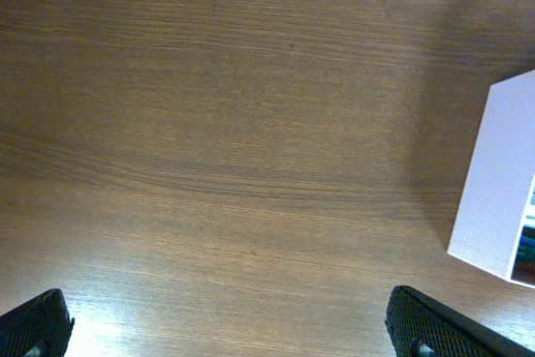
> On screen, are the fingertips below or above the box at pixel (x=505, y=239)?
below
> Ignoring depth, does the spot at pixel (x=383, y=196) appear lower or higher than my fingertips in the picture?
higher
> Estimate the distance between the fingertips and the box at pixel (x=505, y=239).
about 12.3 in
